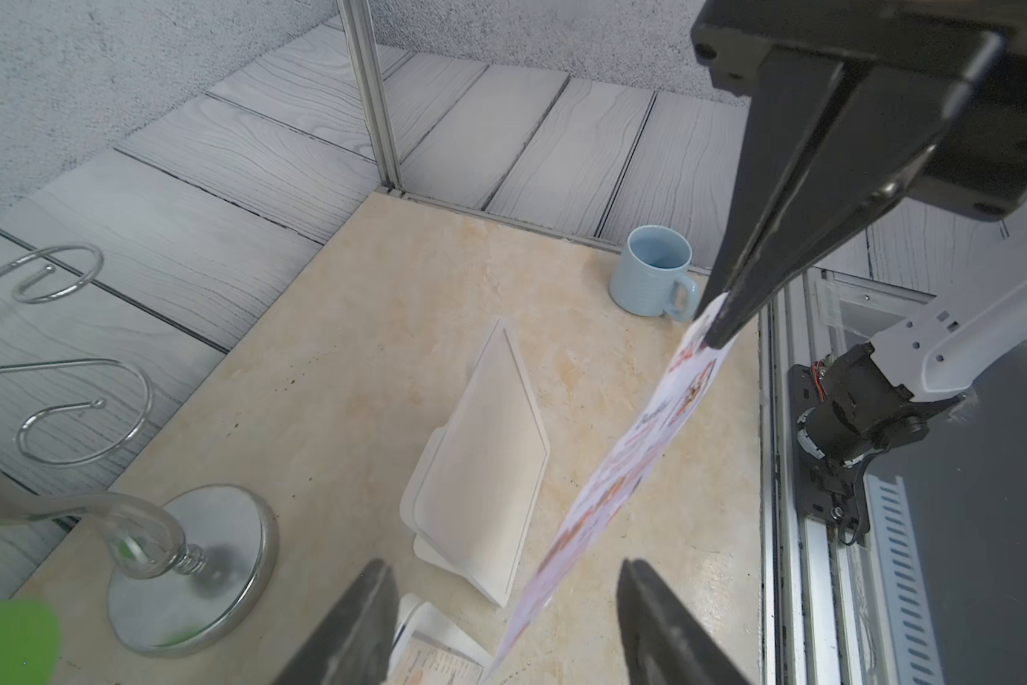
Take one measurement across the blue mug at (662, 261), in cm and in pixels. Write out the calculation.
Real size ≈ 12.2 cm
Opposite edges: (649, 316), (670, 229)
Apparent size = √((670 - 649)² + (316 - 229)²) = 89 px
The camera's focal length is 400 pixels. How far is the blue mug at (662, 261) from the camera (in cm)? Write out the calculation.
Distance from the camera = focal length × real size / apparent size = 400 × 12.2 / 89 = 54.8 cm
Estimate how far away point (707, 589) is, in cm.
40.3
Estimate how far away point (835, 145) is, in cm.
10.4
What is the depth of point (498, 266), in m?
0.658
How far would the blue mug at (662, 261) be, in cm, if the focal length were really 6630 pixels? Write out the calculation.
Distance from the camera = focal length × real size / apparent size = 6630 × 12.2 / 89 = 908.8 cm
